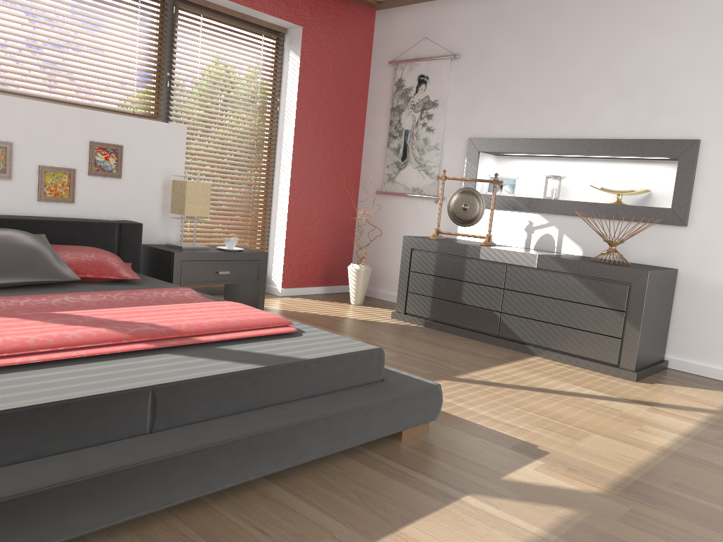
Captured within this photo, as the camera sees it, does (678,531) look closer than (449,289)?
Yes

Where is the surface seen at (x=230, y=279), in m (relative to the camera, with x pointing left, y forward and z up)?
(0.84, 4.01, -0.06)

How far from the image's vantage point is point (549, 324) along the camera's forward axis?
3734mm

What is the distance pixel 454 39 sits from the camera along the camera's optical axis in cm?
482

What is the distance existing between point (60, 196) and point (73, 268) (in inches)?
32.0

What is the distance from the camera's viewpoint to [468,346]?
12.7ft

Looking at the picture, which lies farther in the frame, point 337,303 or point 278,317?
point 337,303

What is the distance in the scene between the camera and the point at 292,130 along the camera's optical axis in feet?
16.1

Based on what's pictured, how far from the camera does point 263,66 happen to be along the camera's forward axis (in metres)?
4.88

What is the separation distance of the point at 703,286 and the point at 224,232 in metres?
3.26

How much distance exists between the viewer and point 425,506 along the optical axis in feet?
5.78

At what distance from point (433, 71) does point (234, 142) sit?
166 cm

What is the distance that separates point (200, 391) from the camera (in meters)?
1.72

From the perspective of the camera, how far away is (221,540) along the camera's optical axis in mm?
1493

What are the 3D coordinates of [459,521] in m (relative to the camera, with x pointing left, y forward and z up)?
(-0.27, 1.69, -0.68)

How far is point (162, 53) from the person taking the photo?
165 inches

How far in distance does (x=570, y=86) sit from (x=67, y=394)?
3.75 m

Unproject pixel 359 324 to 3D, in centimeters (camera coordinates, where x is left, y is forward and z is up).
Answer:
(1, 422, -36)

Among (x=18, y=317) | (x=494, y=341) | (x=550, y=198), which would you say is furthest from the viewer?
(x=550, y=198)

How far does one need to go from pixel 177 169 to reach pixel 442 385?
2.30 m

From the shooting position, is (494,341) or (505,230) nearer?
(494,341)

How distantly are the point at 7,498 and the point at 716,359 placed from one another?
12.0 feet

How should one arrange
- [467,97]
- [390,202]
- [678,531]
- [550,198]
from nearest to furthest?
[678,531]
[550,198]
[467,97]
[390,202]
